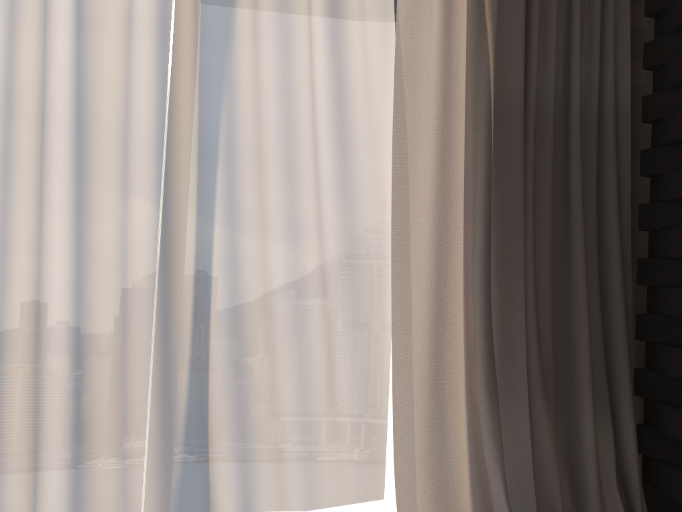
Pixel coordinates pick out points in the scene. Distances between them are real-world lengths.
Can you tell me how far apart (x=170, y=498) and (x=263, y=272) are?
636 mm

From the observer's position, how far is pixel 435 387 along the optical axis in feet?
6.05

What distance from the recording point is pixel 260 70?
1.72 metres

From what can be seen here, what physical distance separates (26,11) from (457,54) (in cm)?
118

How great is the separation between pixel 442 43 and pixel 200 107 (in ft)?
2.64

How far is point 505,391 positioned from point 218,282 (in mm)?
965

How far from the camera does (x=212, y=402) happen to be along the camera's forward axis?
5.55ft

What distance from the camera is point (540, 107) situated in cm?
205

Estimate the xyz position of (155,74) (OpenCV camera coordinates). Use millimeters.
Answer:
(-491, -487, 1639)

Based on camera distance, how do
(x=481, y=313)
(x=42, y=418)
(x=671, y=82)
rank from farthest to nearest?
(x=671, y=82) → (x=481, y=313) → (x=42, y=418)

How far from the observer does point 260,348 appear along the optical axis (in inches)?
66.1

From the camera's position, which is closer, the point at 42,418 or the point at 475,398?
the point at 42,418

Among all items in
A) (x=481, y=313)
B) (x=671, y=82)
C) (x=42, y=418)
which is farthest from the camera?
(x=671, y=82)

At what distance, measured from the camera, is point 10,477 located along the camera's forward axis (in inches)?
56.4

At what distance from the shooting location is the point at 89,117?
1508 millimetres

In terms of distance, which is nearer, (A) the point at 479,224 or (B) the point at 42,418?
(B) the point at 42,418

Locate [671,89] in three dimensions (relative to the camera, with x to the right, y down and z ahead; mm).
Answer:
(1158, -585, 1952)

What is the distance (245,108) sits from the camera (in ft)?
5.45

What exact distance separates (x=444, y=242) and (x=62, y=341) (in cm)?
109

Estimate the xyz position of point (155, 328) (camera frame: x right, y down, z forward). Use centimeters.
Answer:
(-49, 19, 164)

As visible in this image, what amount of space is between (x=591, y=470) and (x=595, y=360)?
1.23ft

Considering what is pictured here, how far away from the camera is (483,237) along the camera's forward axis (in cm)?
183
